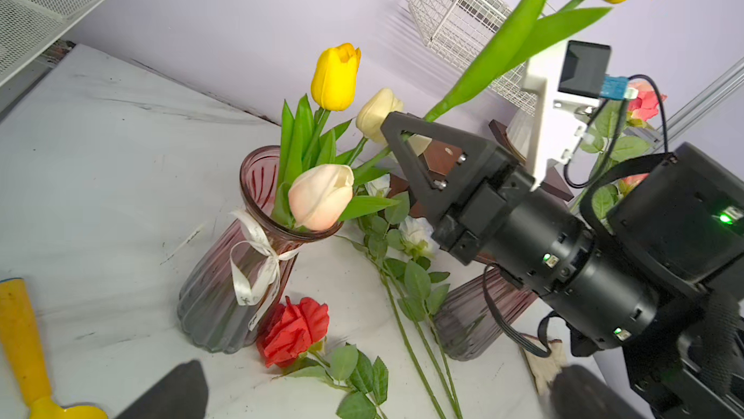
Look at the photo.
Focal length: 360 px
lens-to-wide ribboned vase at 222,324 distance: 365 mm.
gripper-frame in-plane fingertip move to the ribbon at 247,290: Left 94 mm, down 88 mm.
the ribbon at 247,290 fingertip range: 182 mm.
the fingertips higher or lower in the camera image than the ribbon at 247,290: Lower.
